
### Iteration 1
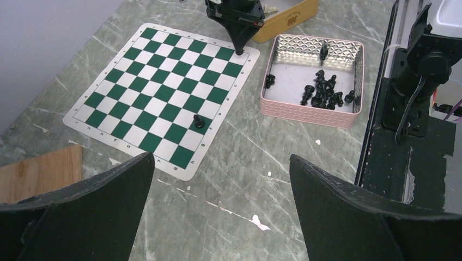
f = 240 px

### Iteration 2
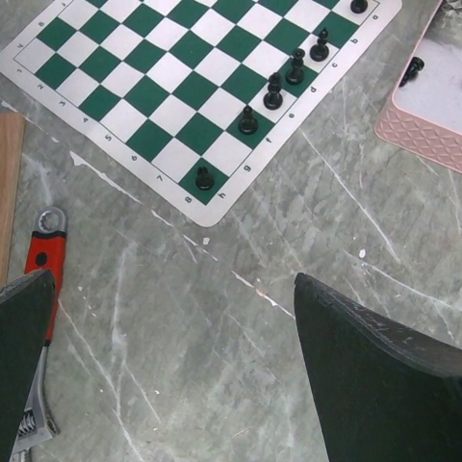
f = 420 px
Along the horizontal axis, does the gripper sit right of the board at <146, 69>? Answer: Yes.
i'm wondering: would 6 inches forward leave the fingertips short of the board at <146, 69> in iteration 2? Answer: Yes.
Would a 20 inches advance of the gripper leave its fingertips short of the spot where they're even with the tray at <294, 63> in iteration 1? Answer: No.
